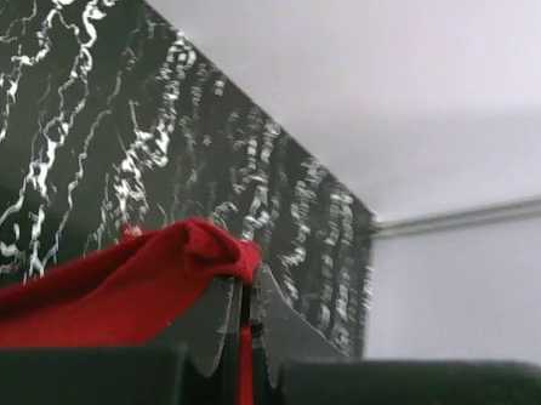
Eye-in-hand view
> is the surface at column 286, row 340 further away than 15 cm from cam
no
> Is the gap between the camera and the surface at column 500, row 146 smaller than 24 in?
no
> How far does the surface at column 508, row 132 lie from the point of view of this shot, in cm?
77.0 cm
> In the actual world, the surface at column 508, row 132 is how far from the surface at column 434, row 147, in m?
0.118 m
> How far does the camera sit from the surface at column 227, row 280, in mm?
126 mm
